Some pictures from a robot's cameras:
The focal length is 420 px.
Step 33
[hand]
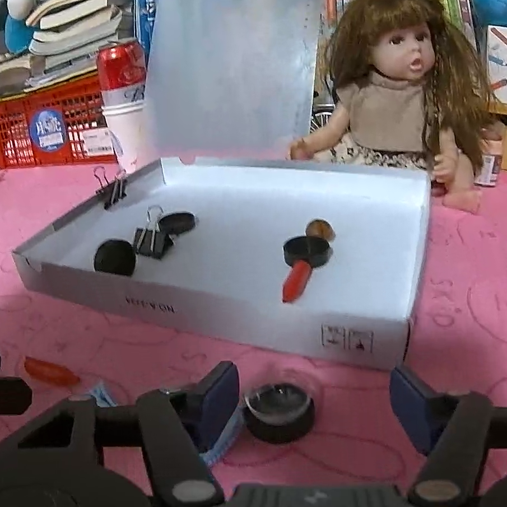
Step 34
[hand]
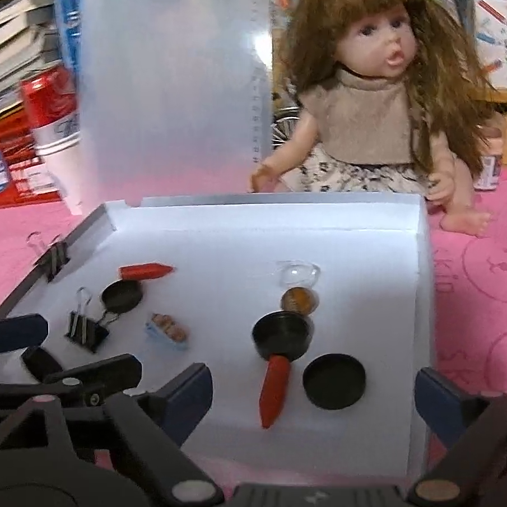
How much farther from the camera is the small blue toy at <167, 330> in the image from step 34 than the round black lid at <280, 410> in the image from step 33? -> 6.7 centimeters
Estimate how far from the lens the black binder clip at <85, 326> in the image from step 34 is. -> 25.2 centimeters
